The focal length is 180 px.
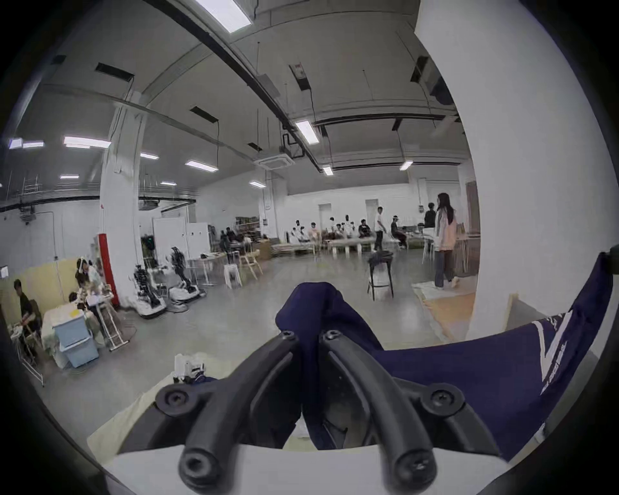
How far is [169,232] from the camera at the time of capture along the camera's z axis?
3.862 metres

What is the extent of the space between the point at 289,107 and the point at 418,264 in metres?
5.730

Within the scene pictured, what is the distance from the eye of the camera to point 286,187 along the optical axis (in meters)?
7.511

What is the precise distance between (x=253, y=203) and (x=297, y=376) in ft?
26.539

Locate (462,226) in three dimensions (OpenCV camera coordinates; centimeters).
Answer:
(407.9, -57.6, 377.2)

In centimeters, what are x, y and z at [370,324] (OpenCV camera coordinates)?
(76.7, 96.0, 209.5)

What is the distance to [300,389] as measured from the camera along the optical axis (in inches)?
3.32

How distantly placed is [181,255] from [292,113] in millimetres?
4747

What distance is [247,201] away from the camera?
24.686 feet

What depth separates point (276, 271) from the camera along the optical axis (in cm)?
527.5

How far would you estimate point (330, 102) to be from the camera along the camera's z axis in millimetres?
4142

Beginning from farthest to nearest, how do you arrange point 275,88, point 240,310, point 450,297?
point 275,88 → point 240,310 → point 450,297

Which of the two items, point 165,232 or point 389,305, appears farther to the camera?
point 165,232

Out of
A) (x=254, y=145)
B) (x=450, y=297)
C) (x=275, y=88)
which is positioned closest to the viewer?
(x=450, y=297)

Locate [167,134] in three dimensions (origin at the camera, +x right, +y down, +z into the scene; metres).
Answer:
(-4.121, -3.299, 3.558)

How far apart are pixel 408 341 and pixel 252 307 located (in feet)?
7.966

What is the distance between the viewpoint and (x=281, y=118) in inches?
127.71

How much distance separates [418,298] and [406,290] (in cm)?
40.3

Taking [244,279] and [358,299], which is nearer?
[358,299]

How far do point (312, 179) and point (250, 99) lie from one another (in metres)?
4.122

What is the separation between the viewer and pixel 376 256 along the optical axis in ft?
8.761

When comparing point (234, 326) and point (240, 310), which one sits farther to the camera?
point (240, 310)

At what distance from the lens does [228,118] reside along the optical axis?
4597mm
